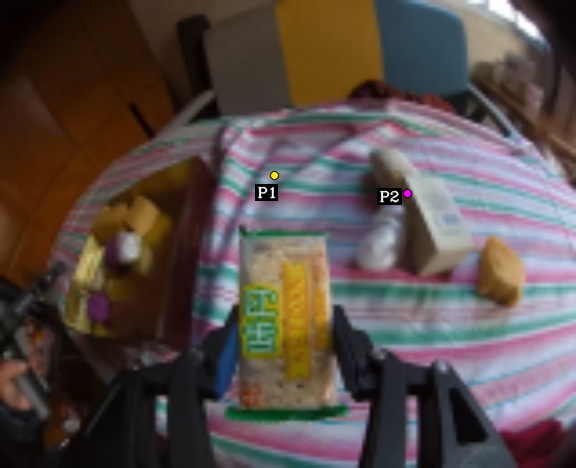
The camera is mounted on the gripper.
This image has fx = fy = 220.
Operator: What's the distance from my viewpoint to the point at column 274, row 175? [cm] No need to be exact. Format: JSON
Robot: {"answer_cm": 30}
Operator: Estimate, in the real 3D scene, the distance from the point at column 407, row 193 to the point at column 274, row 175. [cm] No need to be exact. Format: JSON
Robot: {"answer_cm": 18}
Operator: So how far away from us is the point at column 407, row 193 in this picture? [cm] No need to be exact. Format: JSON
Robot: {"answer_cm": 20}
